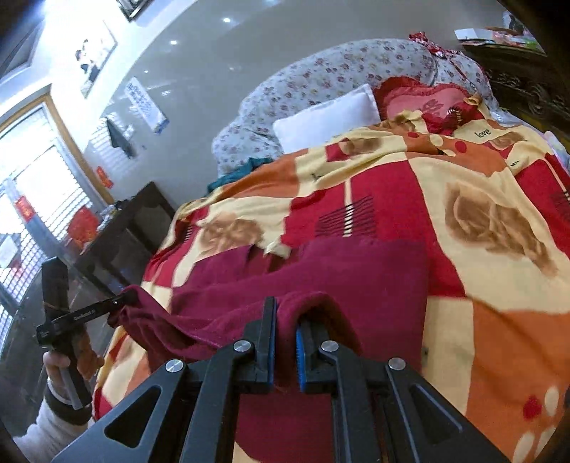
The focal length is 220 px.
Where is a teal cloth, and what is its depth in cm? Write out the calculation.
Location: (254, 163)
Edge pixels: (207, 188), (264, 157)
Size in pixels = sqrt((264 - 207)^2 + (188 - 157)^2) = 65 px
True size: about 26.9 cm
Distance from the camera = focal length * true size / size in pixels = 220 * 26.9 / 65 = 91.0 cm
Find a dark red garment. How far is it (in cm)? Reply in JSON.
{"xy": [365, 286], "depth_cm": 18.7}
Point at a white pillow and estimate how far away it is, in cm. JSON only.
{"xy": [311, 127], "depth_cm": 67.8}
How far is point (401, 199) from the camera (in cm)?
28.7
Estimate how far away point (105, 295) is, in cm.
169.6
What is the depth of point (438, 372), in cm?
12.7
